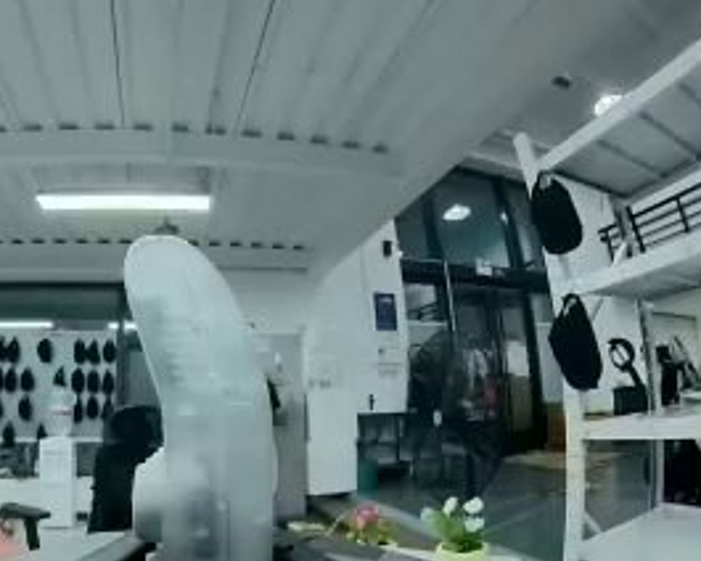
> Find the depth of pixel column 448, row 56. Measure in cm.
219.1 cm
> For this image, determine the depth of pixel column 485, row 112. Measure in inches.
91.9 in
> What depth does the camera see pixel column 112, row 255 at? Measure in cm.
369.3 cm
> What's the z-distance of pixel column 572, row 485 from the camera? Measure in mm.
1117 mm
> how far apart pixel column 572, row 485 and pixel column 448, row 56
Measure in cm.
209.5 cm
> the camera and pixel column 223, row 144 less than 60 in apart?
Nope
